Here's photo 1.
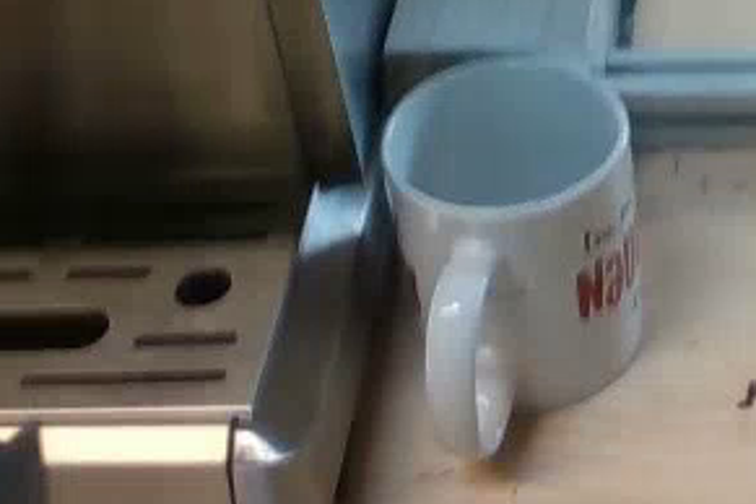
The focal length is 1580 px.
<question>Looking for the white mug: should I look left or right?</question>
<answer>Right</answer>
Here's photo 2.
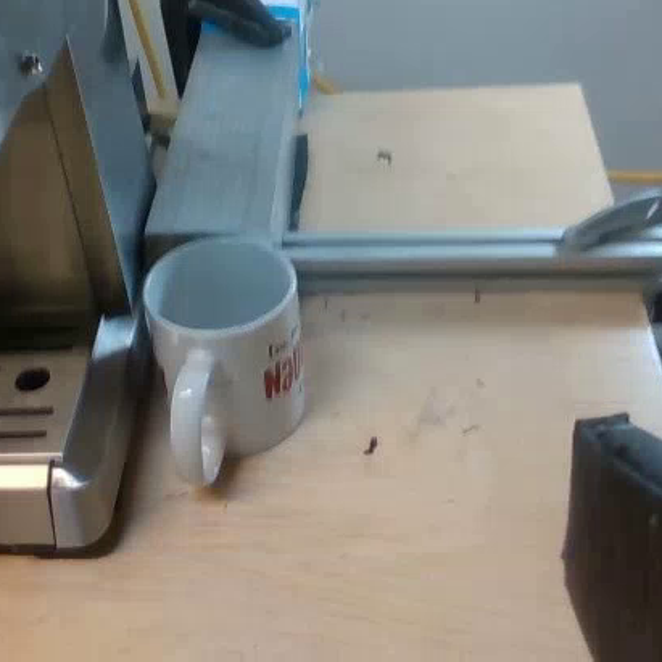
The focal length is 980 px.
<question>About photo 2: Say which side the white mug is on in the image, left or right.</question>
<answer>Left</answer>
